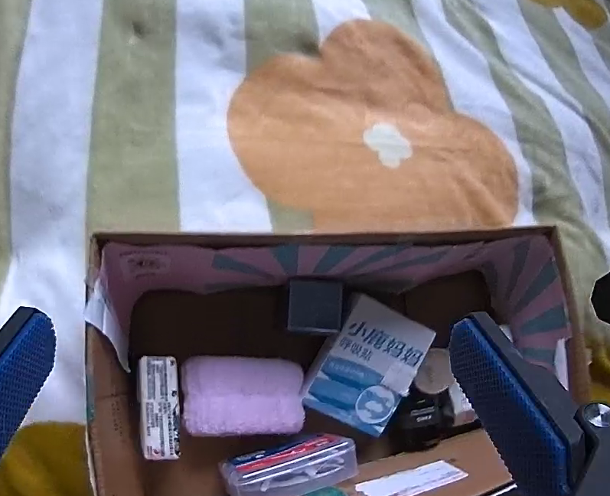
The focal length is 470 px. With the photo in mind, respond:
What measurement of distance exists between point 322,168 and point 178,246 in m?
0.177

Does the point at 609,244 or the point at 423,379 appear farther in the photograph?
the point at 609,244

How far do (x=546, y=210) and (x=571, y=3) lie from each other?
0.428 metres

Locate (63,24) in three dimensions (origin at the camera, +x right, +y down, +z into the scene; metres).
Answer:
(-0.207, -0.190, 0.337)

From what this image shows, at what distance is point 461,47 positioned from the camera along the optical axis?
19.05 inches

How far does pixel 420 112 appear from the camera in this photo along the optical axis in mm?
447

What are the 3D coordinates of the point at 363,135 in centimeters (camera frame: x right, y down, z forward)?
(5.3, -9.8, 41.1)

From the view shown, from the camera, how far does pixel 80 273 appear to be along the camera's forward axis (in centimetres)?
30.6

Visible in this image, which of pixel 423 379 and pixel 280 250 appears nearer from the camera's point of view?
pixel 280 250

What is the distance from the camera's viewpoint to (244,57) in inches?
16.07

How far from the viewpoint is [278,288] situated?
341mm

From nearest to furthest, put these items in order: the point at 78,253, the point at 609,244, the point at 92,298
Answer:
the point at 92,298 < the point at 78,253 < the point at 609,244

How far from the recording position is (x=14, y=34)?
31.4 centimetres

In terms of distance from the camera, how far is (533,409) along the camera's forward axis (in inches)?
3.26

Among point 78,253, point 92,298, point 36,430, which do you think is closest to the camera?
point 92,298

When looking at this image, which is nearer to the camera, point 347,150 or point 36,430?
point 36,430

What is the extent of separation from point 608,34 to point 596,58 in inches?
3.74

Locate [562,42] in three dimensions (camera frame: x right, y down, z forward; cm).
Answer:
(37.9, -27.6, 56.0)

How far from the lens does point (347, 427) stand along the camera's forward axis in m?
0.326

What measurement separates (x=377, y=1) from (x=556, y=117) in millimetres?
248

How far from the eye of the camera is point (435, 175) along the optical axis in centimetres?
41.1

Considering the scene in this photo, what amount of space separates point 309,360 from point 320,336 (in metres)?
0.020

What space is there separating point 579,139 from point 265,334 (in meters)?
0.424
